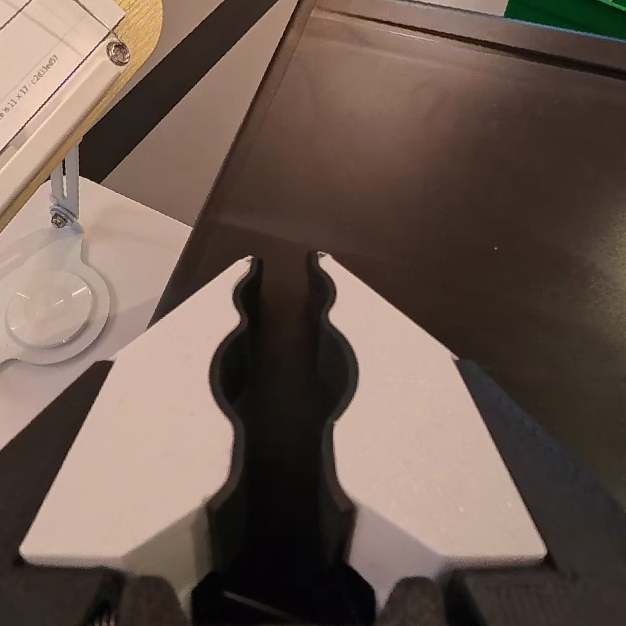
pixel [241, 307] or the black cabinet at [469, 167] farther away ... The black cabinet at [469, 167].
